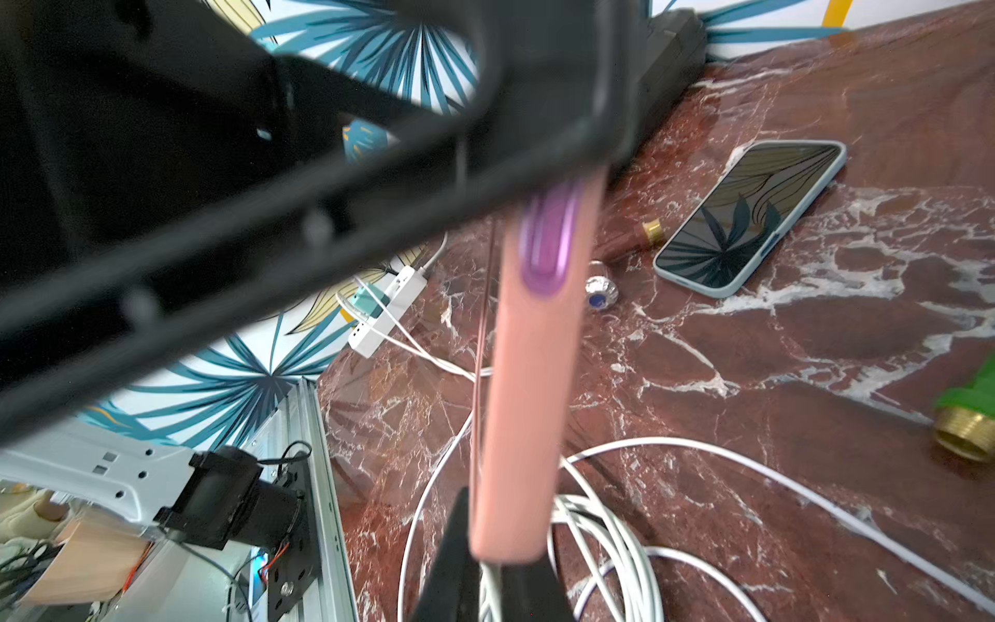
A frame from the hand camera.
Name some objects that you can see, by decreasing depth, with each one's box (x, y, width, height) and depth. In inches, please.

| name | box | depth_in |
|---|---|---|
| white power strip | [348, 266, 79, 92] | 23.3 |
| brass copper fitting | [641, 218, 23, 28] | 13.1 |
| smartphone | [654, 140, 192, 158] | 11.5 |
| coiled white cable | [357, 279, 638, 343] | 7.8 |

